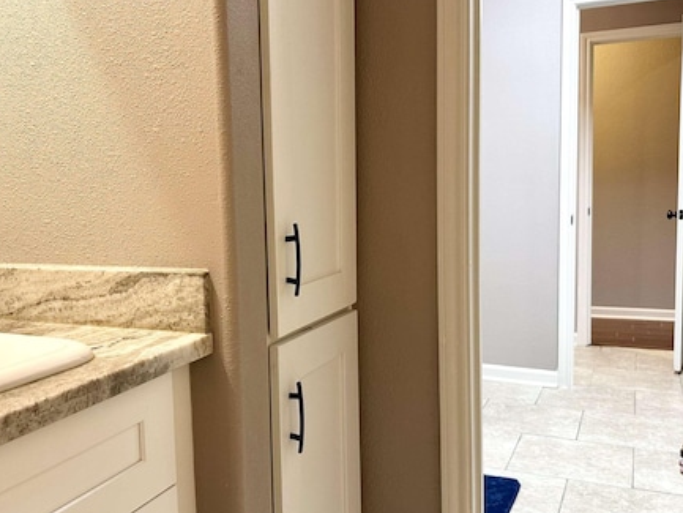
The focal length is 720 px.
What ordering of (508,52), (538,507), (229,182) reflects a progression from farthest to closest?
(508,52), (538,507), (229,182)

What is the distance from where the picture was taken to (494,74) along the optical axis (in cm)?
396

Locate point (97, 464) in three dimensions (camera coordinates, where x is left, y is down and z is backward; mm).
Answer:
(328, 280, -937)

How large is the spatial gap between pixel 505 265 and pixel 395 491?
2.50 m

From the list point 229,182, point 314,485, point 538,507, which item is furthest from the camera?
point 538,507

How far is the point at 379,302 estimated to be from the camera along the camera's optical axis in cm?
166

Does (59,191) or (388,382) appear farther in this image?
(388,382)

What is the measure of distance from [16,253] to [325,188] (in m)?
0.62

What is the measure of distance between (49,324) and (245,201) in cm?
43

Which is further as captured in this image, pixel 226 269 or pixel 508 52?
pixel 508 52

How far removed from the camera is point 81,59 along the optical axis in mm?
1182

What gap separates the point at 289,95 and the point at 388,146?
1.18 feet

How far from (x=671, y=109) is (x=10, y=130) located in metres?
5.56

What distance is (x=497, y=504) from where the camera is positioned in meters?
2.55

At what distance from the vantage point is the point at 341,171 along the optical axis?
155 centimetres

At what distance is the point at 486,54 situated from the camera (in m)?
3.94

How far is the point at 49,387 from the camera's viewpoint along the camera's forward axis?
2.81 ft

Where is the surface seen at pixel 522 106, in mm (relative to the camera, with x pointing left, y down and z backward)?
(-961, -799, -3914)

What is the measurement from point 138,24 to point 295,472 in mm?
862

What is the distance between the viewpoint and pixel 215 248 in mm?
1126

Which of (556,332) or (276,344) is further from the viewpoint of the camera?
(556,332)

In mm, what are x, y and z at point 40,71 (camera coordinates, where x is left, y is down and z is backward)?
(526, -323, -1214)

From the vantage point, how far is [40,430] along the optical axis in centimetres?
84
